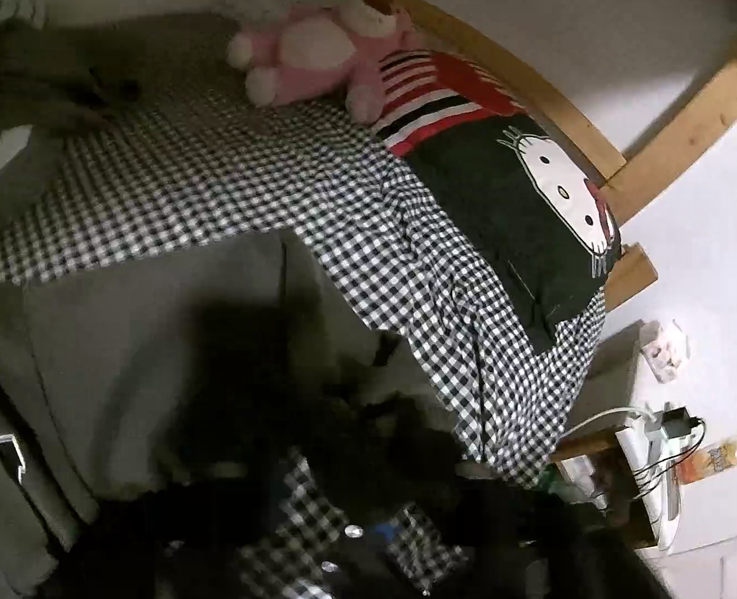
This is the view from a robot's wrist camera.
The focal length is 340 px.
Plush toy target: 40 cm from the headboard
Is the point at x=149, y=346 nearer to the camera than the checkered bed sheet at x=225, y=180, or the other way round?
The point at x=149, y=346

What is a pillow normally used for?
It supports the head while someone sleeps or rests.

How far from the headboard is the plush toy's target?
40 cm

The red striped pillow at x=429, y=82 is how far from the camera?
About 52.7 centimetres

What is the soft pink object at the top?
A plush toy

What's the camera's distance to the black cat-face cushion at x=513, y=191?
About 48.4 centimetres

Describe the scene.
A bed with a wooden frame is seen at a tilt, with patterned bedding, a cartoon pillow and a pink plush toy on it. Dark grey fabric items lie across the bed, and dark, blurry shapes fill the bottom of the view. To the right, cables and a dark plug sit on a white surface near the wall.

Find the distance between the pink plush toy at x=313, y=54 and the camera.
About 45.2 centimetres

